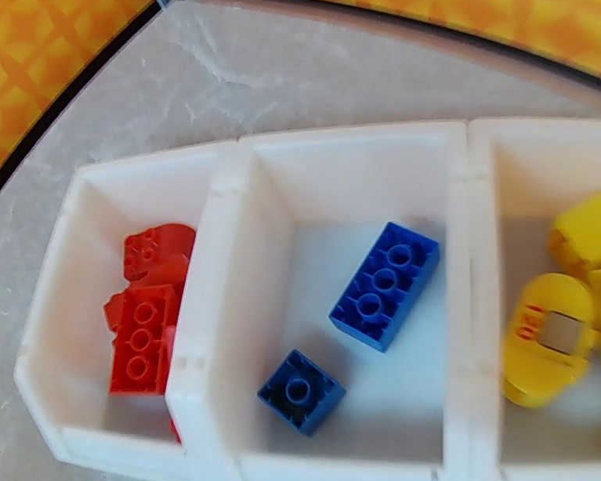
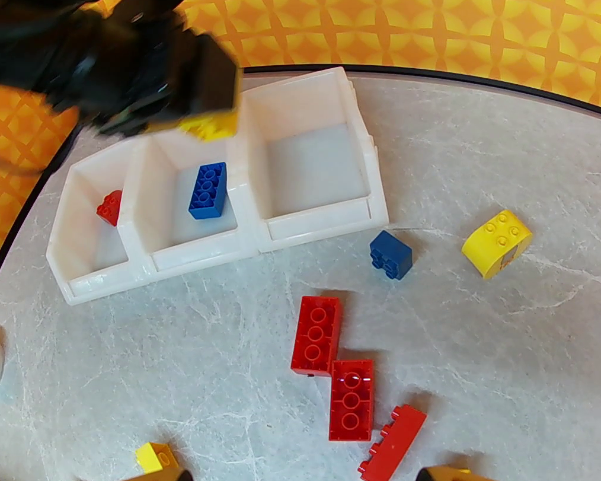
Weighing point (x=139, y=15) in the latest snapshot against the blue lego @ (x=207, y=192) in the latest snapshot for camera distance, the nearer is point (x=139, y=15) in the latest snapshot.
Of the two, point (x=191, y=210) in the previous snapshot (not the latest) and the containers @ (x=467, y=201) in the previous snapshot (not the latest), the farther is point (x=191, y=210) in the previous snapshot (not the latest).
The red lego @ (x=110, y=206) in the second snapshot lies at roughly 472 mm from the camera.
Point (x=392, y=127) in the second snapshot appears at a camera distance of 452 mm.
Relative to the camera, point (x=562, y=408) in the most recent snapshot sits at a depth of 252 mm.
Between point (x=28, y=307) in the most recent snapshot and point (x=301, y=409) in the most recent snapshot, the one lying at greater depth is point (x=28, y=307) in the most recent snapshot.
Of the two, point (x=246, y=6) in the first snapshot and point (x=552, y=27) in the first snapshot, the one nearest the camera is point (x=552, y=27) in the first snapshot.
